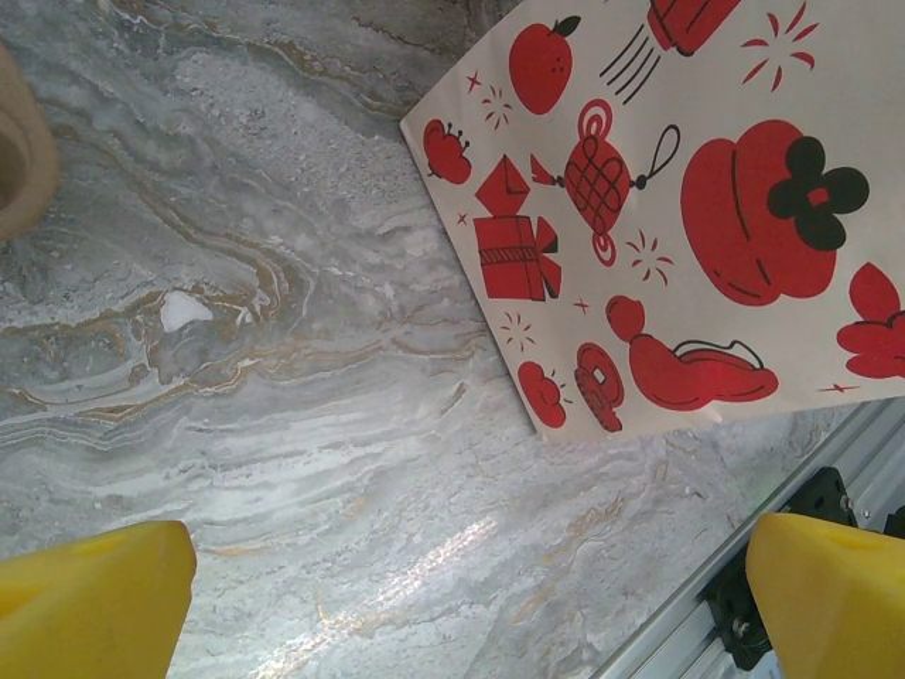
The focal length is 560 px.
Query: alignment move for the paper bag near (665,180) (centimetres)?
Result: Approximately 7.2 cm to the right and 3.8 cm up.
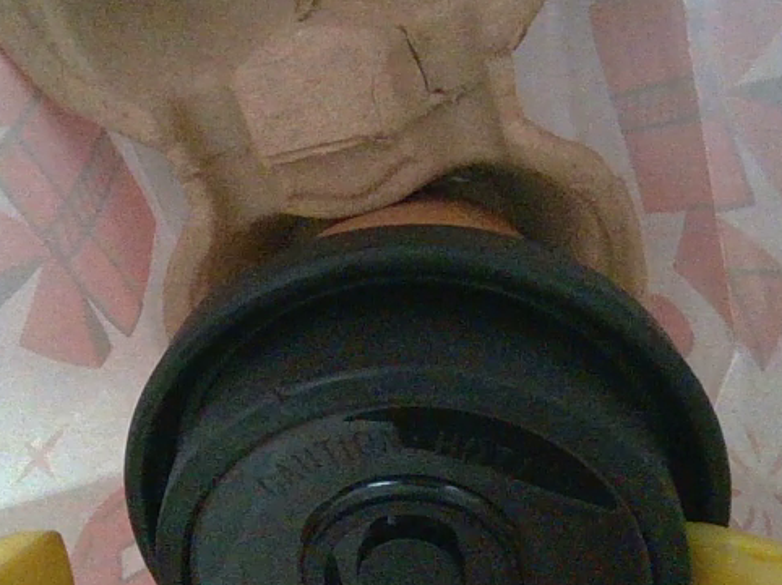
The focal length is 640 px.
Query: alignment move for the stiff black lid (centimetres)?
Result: Approximately 0.6 cm to the right and 2.8 cm up.
